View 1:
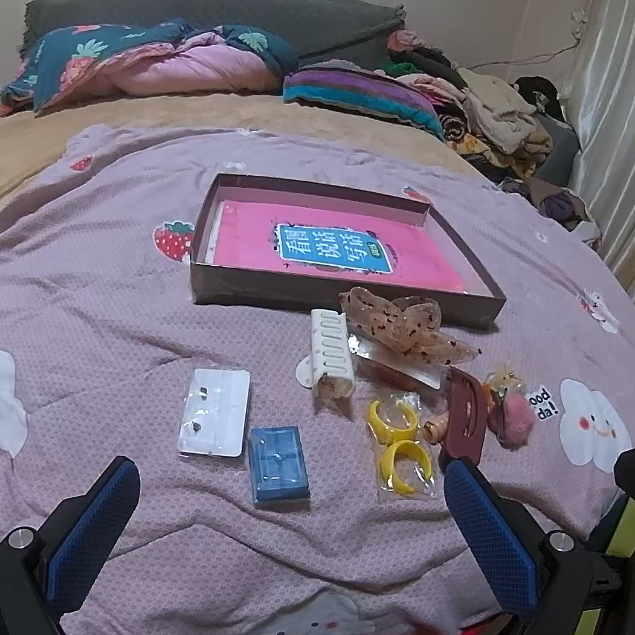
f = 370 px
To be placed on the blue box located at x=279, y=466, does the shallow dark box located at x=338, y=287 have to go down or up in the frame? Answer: down
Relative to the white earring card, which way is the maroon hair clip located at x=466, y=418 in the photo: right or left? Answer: right
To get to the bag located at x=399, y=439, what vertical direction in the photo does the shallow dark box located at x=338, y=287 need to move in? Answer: down
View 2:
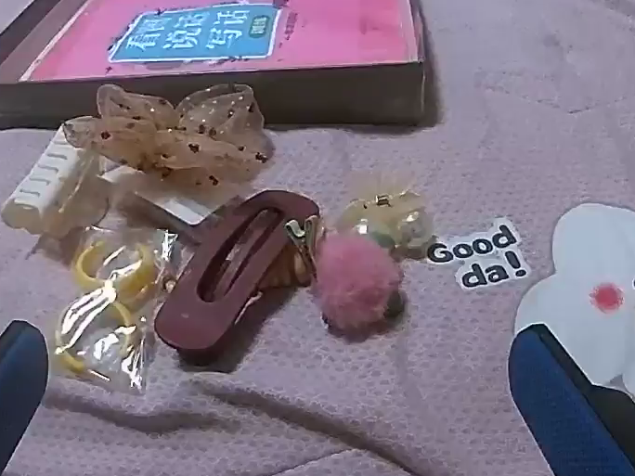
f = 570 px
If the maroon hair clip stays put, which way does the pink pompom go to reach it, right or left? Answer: left
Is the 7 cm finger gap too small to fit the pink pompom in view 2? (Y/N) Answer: N
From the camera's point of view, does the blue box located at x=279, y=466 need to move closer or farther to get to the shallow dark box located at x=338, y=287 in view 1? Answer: farther
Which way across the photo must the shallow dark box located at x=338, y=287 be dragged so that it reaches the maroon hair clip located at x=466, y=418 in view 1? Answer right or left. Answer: right
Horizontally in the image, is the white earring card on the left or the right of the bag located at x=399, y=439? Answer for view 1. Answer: left
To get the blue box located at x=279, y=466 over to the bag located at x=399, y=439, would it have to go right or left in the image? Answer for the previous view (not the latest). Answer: right
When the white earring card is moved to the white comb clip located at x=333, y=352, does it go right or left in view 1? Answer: right
